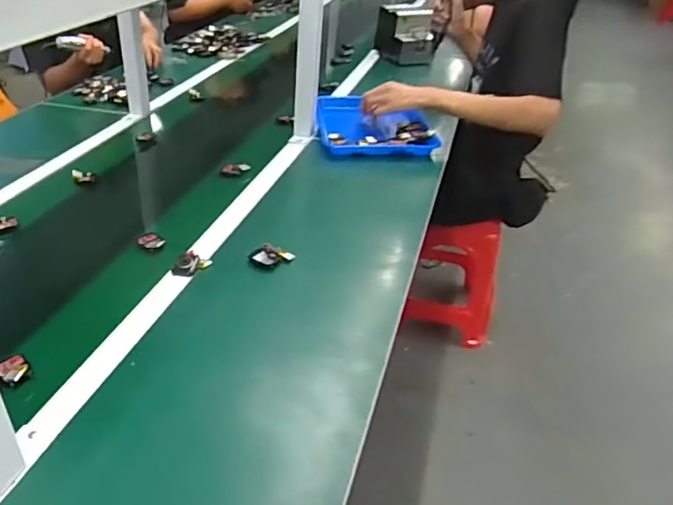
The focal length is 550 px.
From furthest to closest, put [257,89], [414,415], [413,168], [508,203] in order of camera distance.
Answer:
[257,89]
[508,203]
[414,415]
[413,168]

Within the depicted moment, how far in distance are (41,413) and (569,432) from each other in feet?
4.40

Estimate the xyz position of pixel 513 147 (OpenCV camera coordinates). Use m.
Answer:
(0.398, -0.241, 1.403)

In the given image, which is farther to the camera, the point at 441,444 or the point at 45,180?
the point at 441,444

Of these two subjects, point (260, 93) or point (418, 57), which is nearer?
point (418, 57)

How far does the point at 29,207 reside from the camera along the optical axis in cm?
93.4

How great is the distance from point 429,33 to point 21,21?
1309 mm

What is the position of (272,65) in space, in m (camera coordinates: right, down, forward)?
(-0.294, -0.825, 2.467)

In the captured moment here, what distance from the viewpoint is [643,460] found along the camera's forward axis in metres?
1.39

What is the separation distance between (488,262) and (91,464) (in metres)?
1.21

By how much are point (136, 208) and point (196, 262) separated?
2.326 feet

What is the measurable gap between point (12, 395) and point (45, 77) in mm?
1228

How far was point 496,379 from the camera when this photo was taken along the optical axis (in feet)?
5.34

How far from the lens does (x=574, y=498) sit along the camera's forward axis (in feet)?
4.80

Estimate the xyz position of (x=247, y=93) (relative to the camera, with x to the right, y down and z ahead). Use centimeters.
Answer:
(-40.0, -70.1, 243.4)

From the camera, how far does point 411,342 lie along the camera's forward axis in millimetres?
1616

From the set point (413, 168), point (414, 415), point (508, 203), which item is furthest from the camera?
point (508, 203)

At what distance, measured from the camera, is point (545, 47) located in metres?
1.25

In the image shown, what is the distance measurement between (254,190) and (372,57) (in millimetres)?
907

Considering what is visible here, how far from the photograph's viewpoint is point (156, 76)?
1463 millimetres

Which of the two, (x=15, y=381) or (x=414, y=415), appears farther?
(x=414, y=415)

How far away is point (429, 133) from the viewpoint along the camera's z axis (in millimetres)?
1190

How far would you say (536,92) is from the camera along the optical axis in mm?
1239
